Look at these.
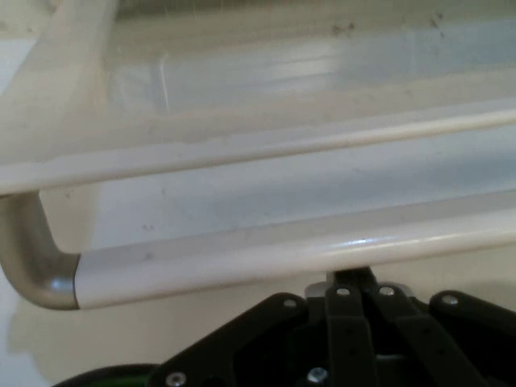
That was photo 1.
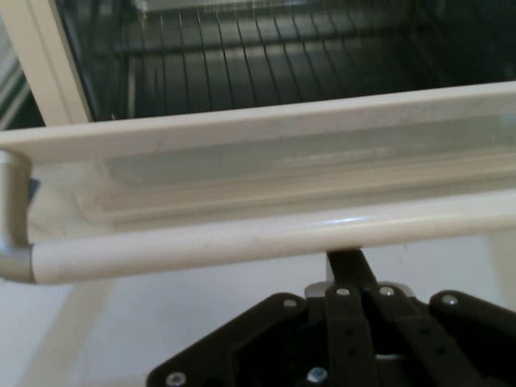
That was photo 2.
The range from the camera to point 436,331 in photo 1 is 110 mm.
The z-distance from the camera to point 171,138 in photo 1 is 161 mm.
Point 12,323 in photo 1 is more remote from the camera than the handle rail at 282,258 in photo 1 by 106 mm.
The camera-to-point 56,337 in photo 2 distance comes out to 392 mm.
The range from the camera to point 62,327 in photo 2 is 398 mm.
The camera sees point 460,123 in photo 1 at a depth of 157 mm.
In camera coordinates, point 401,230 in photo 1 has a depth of 178 mm.
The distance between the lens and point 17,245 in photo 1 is 173 mm.
